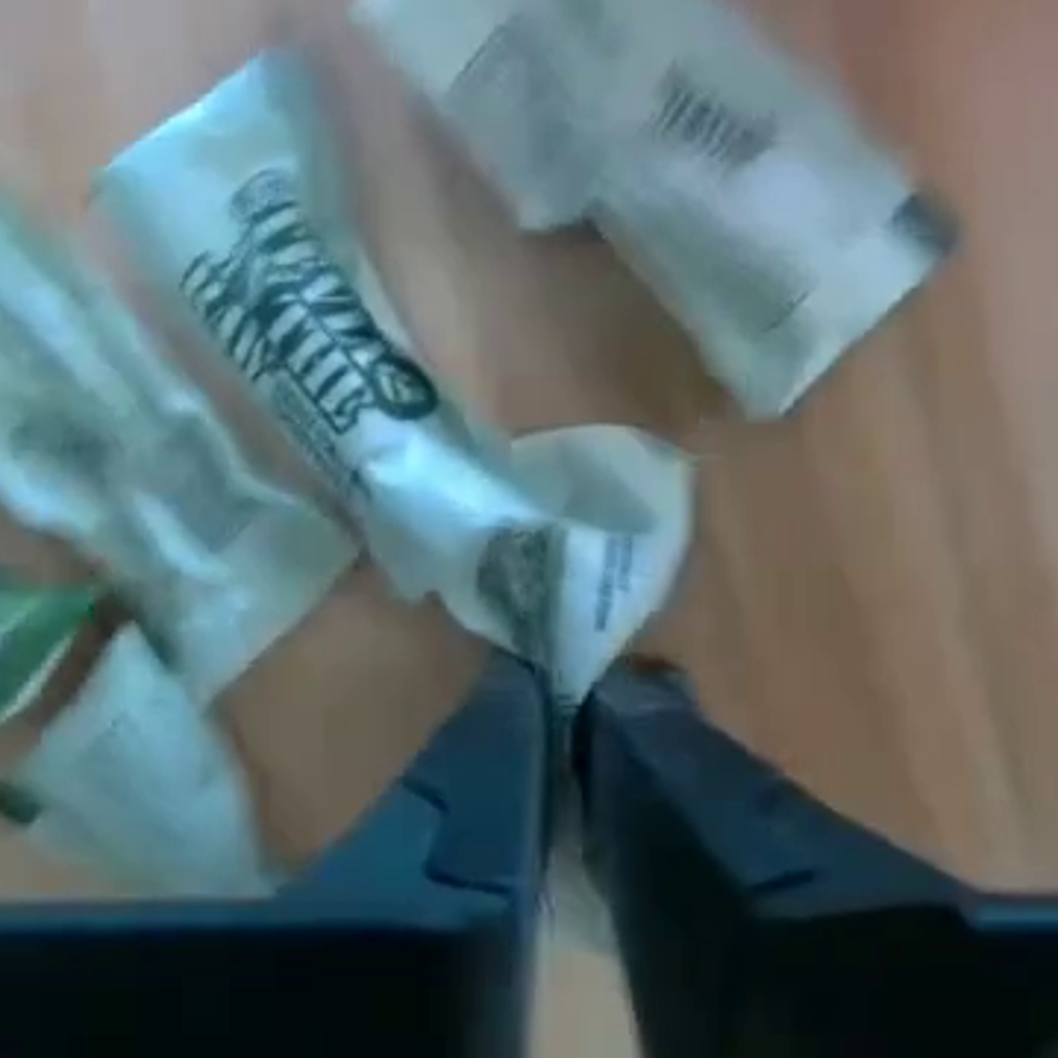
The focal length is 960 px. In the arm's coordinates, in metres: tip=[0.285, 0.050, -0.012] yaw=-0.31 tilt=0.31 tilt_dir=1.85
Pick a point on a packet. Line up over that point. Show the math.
Packet: pixel (533, 527)
Where the gripper would land: (575, 689)
Error right in the image ≈ -0.004 m
Error up in the image ≈ 0.020 m
Image right, in the arm's axes = (cos(yaw), sin(yaw)) = (cos(-0.31), sin(-0.31)) = (0.952, -0.305)
Image up, in the arm's axes = (-sin(yaw), cos(yaw)) = (0.305, 0.952)
Move = error right · image right + error up · image up = -0.004 · (0.952, -0.305) + 0.020 · (0.305, 0.952) = (0.002, 0.020) m
Target = tip + move = (0.285, 0.050) + (0.002, 0.020) = (0.287, 0.070) m
Length of the move = √(0.002² + 0.020²) = 0.02010 m
Lined up already (within 0.02 m)? 0.02010 ≥ 0.02, so no
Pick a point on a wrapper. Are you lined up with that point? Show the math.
Wrapper: pixel (636, 119)
Where the gripper would land: (575, 689)
Error right in the image ≈ 0.005 m
Error up in the image ≈ 0.063 m
Image right, in the arm's axes = (cos(yaw), sin(yaw)) = (cos(-0.31), sin(-0.31)) = (0.952, -0.305)
Image up, in the arm's axes = (-sin(yaw), cos(yaw)) = (0.305, 0.952)
Move = error right · image right + error up · image up = 0.005 · (0.952, -0.305) + 0.063 · (0.305, 0.952) = (0.024, 0.058) m
Target = tip + move = (0.285, 0.050) + (0.024, 0.058) = (0.309, 0.108) m
Length of the move = √(0.024² + 0.058²) = 0.063 m
Lined up (within 0.02 m)? 0.063 ≥ 0.02, so no
